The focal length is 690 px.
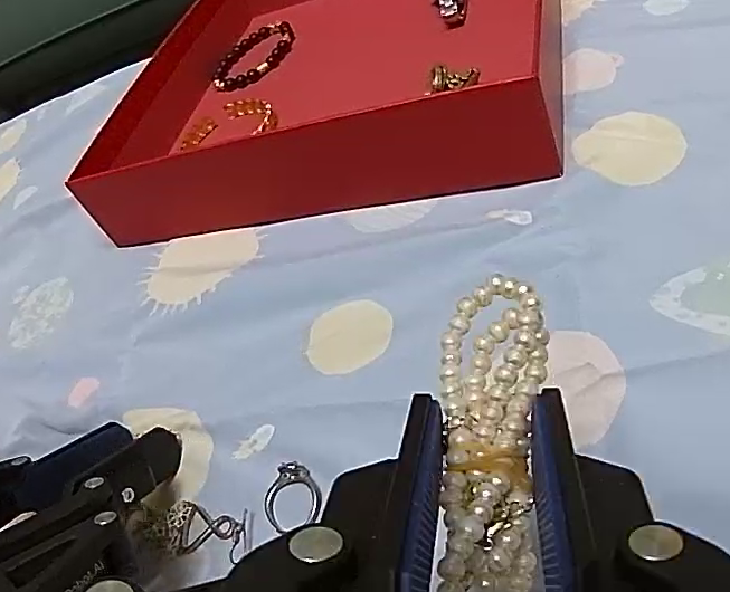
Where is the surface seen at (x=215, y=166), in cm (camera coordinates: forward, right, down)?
(29.3, -6.6, -5.5)

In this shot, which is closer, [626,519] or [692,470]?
[626,519]

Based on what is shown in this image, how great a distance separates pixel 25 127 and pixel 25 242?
20.4cm

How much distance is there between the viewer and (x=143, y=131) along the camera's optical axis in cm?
38.2

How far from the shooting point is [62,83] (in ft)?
3.971

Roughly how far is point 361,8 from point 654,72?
0.222 metres

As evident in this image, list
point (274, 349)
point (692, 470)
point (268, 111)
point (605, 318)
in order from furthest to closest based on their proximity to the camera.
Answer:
point (268, 111)
point (274, 349)
point (605, 318)
point (692, 470)

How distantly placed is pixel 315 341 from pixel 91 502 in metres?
0.104

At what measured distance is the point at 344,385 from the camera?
0.239 metres

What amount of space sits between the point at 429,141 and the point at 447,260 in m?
0.047

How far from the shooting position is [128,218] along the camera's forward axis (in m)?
0.336

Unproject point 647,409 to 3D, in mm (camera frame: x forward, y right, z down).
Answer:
(187, 81, 34)

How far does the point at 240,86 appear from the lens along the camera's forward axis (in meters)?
0.420

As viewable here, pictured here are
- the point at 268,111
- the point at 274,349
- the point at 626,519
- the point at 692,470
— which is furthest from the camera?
the point at 268,111

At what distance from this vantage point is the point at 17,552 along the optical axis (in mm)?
166

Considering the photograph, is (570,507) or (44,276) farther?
(44,276)

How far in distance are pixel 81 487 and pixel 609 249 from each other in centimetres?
19.5

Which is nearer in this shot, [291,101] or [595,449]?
[595,449]

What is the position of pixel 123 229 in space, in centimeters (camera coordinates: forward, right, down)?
(34.4, -12.7, -3.2)

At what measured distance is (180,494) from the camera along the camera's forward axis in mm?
240

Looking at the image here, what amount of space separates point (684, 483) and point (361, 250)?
0.158 m

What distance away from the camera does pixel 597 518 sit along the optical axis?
3.16 inches

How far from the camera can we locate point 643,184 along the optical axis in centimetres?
24.0
